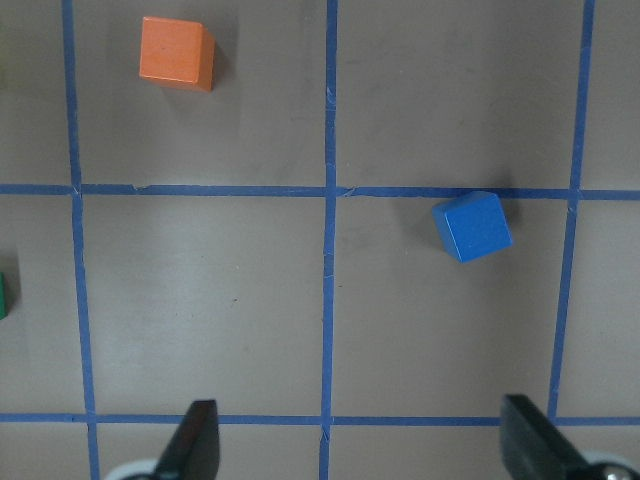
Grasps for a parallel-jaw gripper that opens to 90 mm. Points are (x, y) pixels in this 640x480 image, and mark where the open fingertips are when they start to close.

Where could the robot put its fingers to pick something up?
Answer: [[432, 238], [504, 210]]

